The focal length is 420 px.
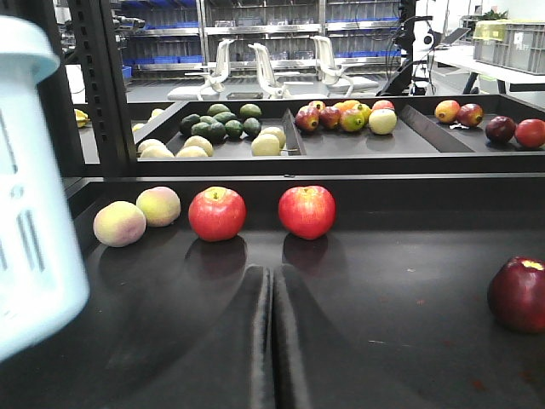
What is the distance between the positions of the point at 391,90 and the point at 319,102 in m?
1.137

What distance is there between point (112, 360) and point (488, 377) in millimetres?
408

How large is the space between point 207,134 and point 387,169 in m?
0.615

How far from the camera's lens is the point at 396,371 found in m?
0.453

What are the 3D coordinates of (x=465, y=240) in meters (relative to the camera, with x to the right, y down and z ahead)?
(0.330, 0.083, 0.714)

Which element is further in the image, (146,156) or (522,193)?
(146,156)

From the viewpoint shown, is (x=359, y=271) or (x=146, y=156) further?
(x=146, y=156)

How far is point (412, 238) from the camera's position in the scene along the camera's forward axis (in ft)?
2.388

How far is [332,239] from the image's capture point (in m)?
0.736

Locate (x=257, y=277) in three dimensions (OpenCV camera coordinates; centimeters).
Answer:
(-0.3, 2.2, 10.7)

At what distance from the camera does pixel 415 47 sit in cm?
219.6

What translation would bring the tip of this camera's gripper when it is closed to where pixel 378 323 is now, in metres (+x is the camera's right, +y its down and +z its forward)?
(0.135, 0.134, 0.407)

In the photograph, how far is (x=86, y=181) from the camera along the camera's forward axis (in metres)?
0.851

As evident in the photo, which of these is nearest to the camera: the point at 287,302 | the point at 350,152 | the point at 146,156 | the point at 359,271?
the point at 287,302

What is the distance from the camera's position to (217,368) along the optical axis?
6.8cm

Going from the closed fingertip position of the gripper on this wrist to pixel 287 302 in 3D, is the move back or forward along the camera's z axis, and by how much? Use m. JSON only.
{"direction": "back", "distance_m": 0.026}

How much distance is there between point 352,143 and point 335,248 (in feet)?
2.029

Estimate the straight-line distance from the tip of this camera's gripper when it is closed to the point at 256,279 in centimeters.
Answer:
1.8

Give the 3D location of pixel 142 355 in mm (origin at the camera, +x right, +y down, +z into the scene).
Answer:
(-146, 189, 490)

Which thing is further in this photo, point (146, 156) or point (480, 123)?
point (480, 123)

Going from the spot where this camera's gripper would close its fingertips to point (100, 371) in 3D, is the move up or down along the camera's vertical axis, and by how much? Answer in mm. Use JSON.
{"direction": "down", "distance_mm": 168}

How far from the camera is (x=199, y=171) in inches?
36.88

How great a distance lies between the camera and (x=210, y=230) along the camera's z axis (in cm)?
70.1

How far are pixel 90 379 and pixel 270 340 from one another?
0.430 m

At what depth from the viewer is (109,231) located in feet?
2.291

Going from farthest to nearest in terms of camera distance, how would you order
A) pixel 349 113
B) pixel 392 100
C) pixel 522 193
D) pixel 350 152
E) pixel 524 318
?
pixel 392 100, pixel 349 113, pixel 350 152, pixel 522 193, pixel 524 318

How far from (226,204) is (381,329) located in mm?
315
